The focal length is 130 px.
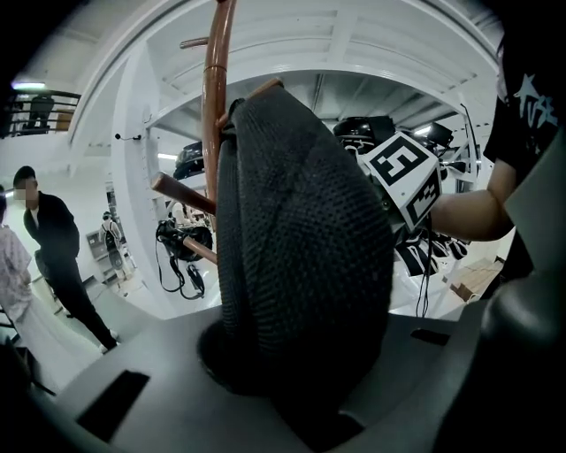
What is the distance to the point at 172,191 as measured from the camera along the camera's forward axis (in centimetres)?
9.5

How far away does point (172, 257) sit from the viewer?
0.690m

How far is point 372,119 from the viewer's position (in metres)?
0.360

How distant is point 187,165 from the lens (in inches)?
20.97

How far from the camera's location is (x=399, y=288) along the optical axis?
0.741 m

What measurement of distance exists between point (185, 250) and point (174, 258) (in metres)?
0.175

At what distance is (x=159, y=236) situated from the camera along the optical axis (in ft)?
1.889

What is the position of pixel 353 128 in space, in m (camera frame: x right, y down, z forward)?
(0.327, -0.460, 0.497)

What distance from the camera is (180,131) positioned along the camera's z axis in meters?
0.697

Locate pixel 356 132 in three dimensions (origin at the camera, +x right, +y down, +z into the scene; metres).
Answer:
(0.334, -0.432, 0.485)

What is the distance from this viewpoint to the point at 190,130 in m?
0.741

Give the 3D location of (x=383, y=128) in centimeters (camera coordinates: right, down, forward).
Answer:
(37.3, -36.8, 36.0)

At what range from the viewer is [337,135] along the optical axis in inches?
21.87
